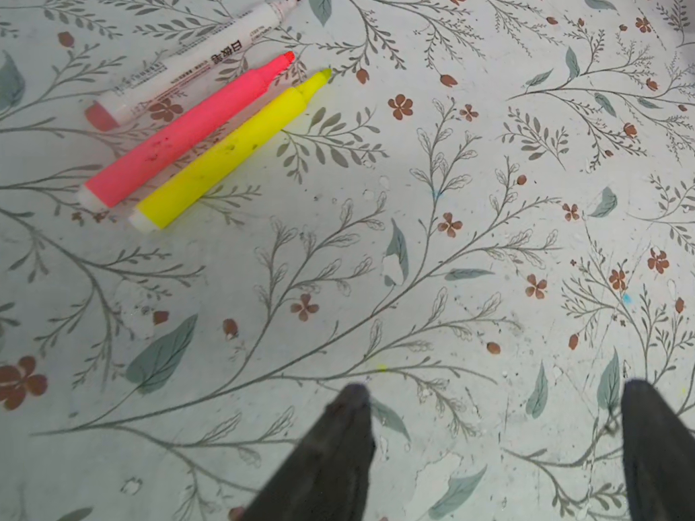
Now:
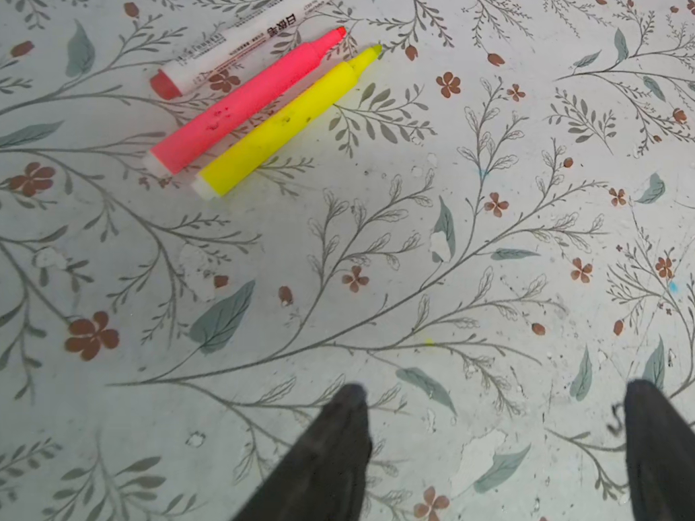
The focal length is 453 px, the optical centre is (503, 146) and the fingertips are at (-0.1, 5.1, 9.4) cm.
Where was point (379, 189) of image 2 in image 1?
[329, 214]
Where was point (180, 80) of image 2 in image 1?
[118, 110]
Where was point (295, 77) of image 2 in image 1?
[241, 104]
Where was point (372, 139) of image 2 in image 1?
[322, 164]
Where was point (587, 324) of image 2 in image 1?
[542, 340]
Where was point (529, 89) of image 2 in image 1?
[481, 109]
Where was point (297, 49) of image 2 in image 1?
[243, 75]
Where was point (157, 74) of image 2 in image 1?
[93, 105]
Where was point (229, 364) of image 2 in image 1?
[168, 404]
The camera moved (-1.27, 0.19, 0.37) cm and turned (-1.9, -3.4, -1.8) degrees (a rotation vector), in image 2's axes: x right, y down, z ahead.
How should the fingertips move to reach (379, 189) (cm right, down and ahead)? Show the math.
In image 1: (329, 214)
Lens distortion: small
Corrected for the turn = (329, 214) rotated by (1.9, 3.4, 1.8) degrees = (358, 193)
Disparity in x = 358 - 379 = -21 px
Pixels from centre = 358 - 503 = -145 px
Depth = (focal length · move right - pixels from centre · move ahead) / disparity = (453 · (-1.27) - (-145) · 0.37) / (-21) = (-575.31 - (-53.65)) / (-21) = -521.66 / (-21) = 24.8 cm
Right of the camera ≈ -6.8 cm
Down from the camera ≈ 2.2 cm
Offset = (right, down, depth) - fingertips = (-6.8, 2.2, 24.8) - (-0.1, 5.1, 9.4) = (-6.7, -2.9, 15.4) cm
Between the fingers? no
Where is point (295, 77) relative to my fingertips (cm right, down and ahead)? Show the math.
In image 1: (241, 104)
Lens distortion: small
Corrected for the turn = (241, 104) rotated by (1.9, 3.4, 1.8) degrees = (276, 83)
Disparity in x = 276 - 295 = -19 px
Pixels from centre = 276 - 503 = -227 px
Depth = (focal length · move right - pixels from centre · move ahead) / disparity = (453 · (-1.27) - (-227) · 0.37) / (-19) = (-575.31 - (-83.99)) / (-19) = -491.32 / (-19) = 25.9 cm
Right of the camera ≈ -11.8 cm
Down from the camera ≈ -3.7 cm
Offset = (right, down, depth) - fingertips = (-11.8, -3.7, 25.9) - (-0.1, 5.1, 9.4) = (-11.7, -8.8, 16.5) cm
Between the fingers? no
